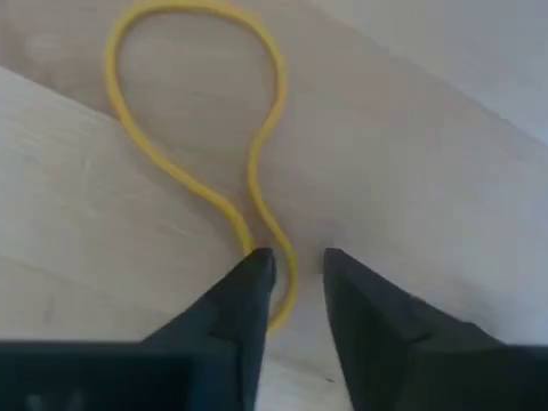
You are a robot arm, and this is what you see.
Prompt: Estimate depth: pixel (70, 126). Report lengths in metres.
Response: It's roughly 0.079 m from the lens.

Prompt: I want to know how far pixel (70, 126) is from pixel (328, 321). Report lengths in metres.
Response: approx 0.081 m

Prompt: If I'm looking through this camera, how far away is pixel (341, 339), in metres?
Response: 0.089 m from the camera.

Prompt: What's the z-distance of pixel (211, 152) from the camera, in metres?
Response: Its depth is about 0.086 m.

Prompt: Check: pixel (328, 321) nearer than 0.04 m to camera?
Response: No.

